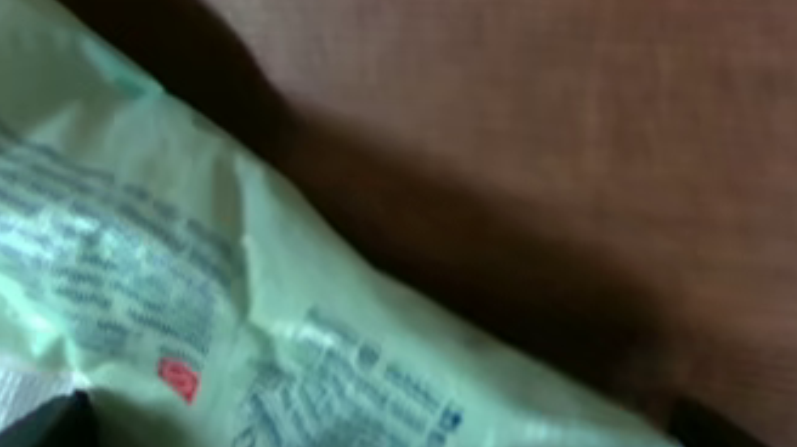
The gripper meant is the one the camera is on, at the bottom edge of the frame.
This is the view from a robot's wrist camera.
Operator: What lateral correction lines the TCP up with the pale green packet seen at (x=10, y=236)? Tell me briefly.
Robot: Probably 43 mm left.
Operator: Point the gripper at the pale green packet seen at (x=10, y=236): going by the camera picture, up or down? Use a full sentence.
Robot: Head up to aim at the pale green packet seen at (x=10, y=236).
